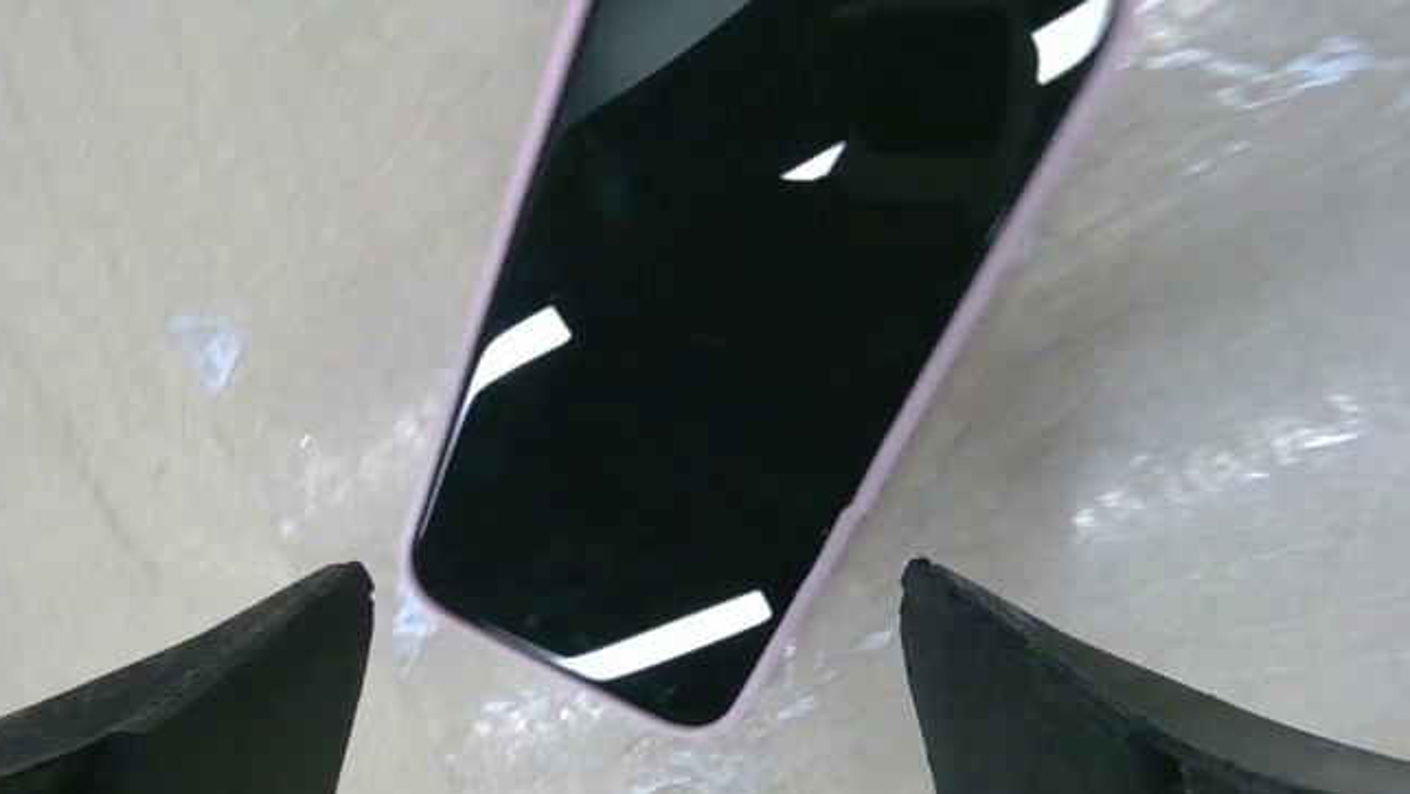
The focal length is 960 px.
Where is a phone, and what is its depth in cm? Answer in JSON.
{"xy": [816, 93], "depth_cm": 14.1}
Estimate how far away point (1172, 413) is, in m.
0.152
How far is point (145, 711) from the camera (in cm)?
8.7
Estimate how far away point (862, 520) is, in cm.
17.2
